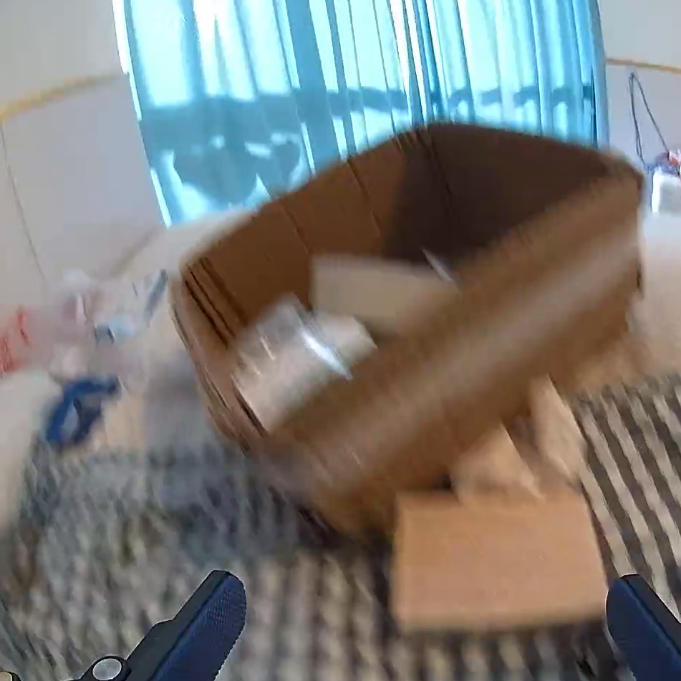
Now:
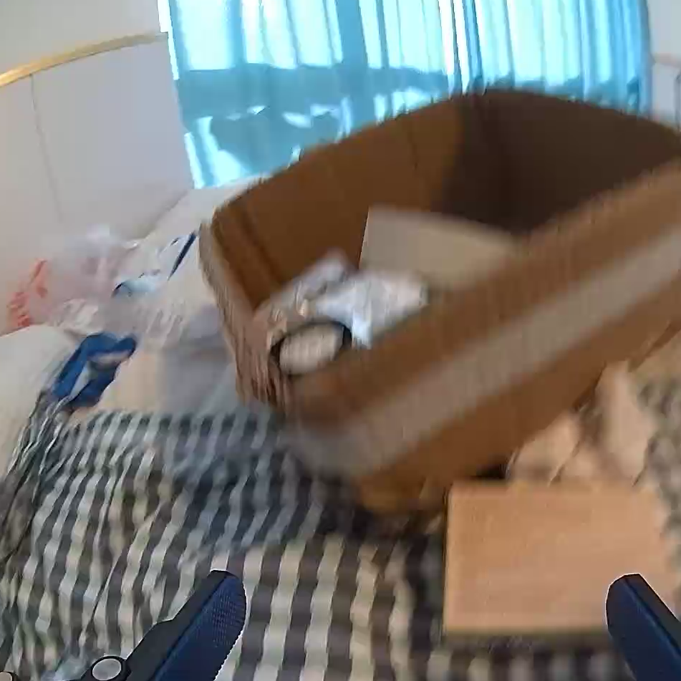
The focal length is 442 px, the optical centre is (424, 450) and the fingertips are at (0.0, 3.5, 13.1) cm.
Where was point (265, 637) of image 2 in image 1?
[253, 641]
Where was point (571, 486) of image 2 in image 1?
[508, 491]
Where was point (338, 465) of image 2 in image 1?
[304, 492]
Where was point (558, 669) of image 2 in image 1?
[511, 660]
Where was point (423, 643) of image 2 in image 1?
[390, 639]
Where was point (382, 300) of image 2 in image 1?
[334, 341]
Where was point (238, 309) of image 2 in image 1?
[206, 355]
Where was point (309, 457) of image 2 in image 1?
[280, 485]
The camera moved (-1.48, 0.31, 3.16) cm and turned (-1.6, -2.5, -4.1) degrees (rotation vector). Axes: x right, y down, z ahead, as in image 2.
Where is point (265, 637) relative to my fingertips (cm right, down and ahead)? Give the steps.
Same point in image 1: (253, 641)
Lens distortion: too large to triangulate
Depth ≈ 15.9 cm
Right of the camera ≈ -6.5 cm
Down from the camera ≈ 7.6 cm
Offset = (right, down, depth) − fingertips = (-6.5, 7.6, 15.9) − (0.0, 3.5, 13.1) = (-6.5, 4.1, 2.8) cm
Between the fingers? no
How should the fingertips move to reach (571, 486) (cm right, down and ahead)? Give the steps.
Same point in image 1: (508, 491)
Lens distortion: too large to triangulate
Depth ≈ 20.3 cm
Right of the camera ≈ 7.0 cm
Down from the camera ≈ 1.7 cm
Offset = (right, down, depth) − fingertips = (7.0, 1.7, 20.3) − (0.0, 3.5, 13.1) = (7.0, -1.8, 7.2) cm
Between the fingers? no
